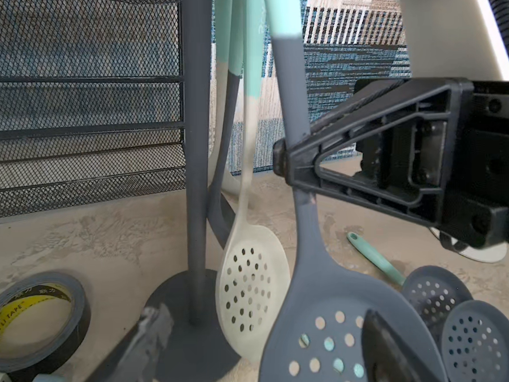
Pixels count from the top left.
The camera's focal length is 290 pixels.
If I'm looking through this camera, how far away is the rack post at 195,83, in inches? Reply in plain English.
The distance between the lens and the rack post at 195,83 is 8.0 inches.
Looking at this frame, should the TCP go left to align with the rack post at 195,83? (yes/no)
yes
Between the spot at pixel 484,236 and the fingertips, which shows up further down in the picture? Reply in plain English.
The fingertips are further down in the picture.
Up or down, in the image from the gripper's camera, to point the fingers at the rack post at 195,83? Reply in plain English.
The gripper, to aim squarely at the rack post at 195,83, must move in the image up.
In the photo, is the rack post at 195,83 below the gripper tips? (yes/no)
No.
